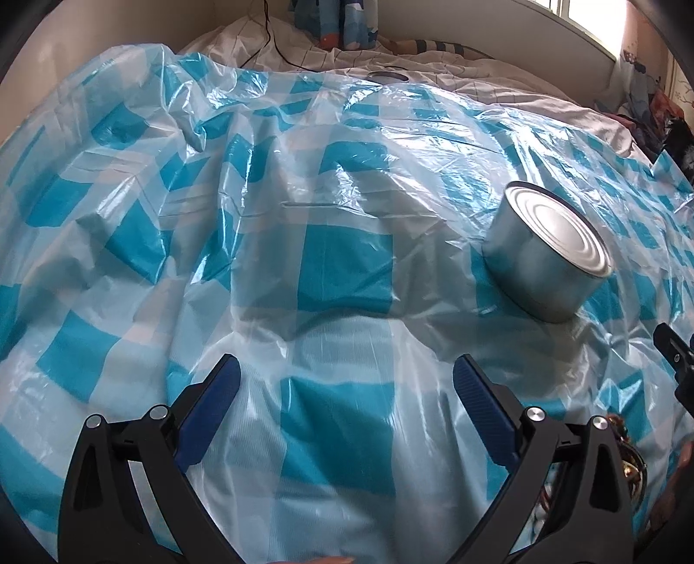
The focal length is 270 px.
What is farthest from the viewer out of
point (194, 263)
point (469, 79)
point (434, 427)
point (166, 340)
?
point (469, 79)

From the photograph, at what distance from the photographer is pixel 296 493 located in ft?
0.28

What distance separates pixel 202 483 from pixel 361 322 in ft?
0.39

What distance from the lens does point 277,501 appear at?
8.3cm

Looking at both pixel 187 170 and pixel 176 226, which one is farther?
pixel 187 170

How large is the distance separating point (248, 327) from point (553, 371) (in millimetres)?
190

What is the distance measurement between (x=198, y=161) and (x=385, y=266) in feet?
0.80

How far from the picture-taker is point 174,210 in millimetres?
204

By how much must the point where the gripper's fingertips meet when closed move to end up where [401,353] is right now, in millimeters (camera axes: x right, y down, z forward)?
(31, 3, 6)

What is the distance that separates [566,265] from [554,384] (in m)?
0.07

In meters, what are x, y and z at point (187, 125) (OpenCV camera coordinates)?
(-0.200, -0.201, 0.253)

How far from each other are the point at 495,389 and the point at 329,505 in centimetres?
8.3

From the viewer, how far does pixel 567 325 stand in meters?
0.13

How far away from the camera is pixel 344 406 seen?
10.5 centimetres

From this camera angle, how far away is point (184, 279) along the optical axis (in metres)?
0.17

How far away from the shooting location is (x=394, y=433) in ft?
0.31

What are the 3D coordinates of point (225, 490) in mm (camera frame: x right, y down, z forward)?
(-49, 86, 77)

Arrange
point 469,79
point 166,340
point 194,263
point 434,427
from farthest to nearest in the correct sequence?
point 469,79, point 194,263, point 166,340, point 434,427

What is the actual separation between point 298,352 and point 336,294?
4.0 cm

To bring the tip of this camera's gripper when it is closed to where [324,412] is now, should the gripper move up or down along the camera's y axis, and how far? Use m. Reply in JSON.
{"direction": "down", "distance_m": 0.022}

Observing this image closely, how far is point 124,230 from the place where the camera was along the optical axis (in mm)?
151

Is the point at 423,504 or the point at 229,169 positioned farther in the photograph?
the point at 229,169

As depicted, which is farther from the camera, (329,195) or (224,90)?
(224,90)

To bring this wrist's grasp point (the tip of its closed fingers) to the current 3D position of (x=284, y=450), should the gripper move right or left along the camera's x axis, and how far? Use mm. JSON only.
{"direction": "left", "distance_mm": 26}

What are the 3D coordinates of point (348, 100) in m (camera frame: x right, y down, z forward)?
(0.007, -0.304, 0.371)

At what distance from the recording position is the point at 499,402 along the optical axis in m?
0.07

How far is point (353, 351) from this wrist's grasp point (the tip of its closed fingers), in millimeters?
10
